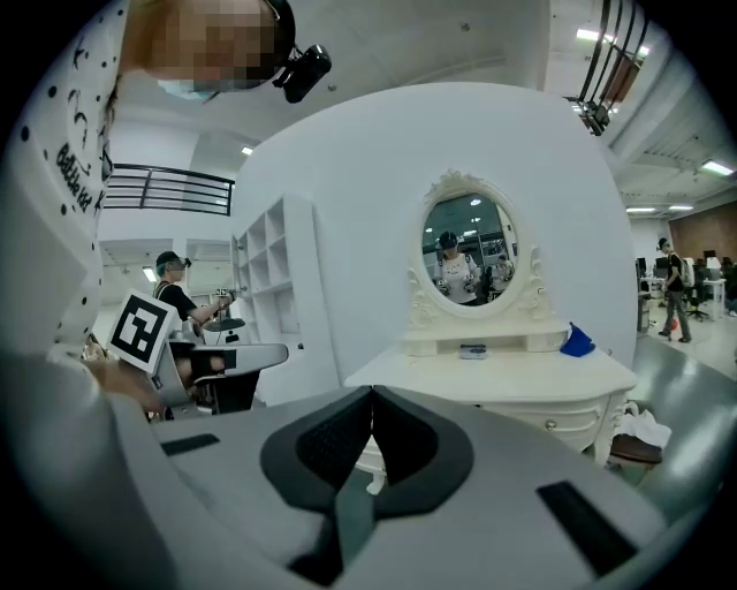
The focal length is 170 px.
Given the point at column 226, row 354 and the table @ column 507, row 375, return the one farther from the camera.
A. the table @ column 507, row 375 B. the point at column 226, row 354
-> A. the table @ column 507, row 375
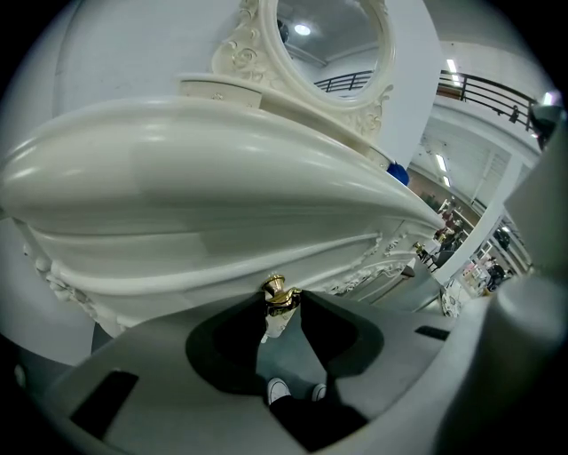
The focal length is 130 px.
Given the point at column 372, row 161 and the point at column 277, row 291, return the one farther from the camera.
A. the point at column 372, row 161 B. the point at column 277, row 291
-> A. the point at column 372, row 161
